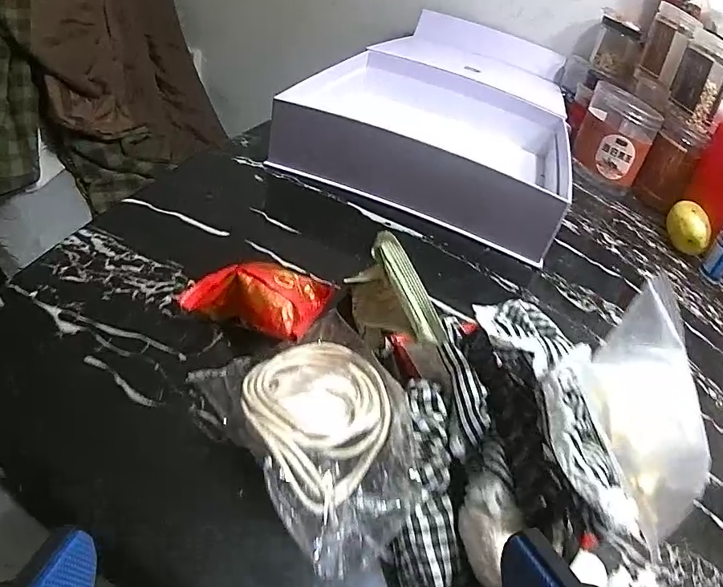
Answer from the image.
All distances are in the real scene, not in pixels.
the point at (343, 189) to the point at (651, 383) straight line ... 26.9 centimetres
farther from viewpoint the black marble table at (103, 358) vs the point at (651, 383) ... the black marble table at (103, 358)
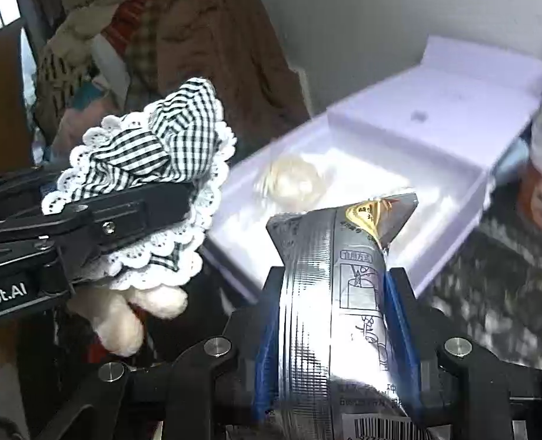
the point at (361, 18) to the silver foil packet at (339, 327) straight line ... 72.9 centimetres
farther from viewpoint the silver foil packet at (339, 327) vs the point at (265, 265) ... the point at (265, 265)
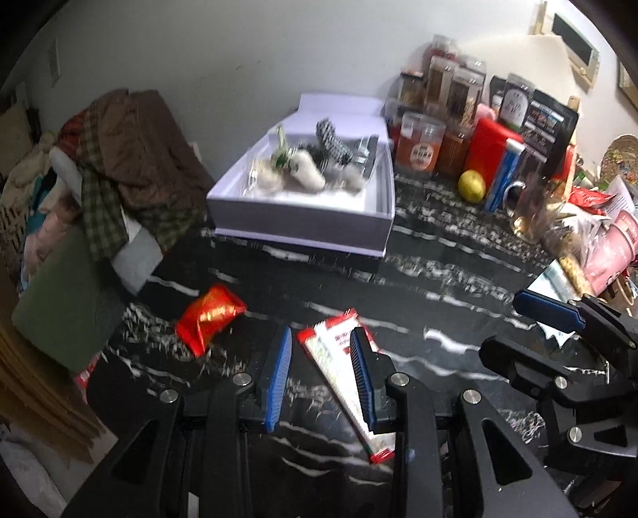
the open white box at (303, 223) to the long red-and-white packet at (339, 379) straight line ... 17.2 centimetres
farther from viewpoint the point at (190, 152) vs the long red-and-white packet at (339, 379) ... the point at (190, 152)
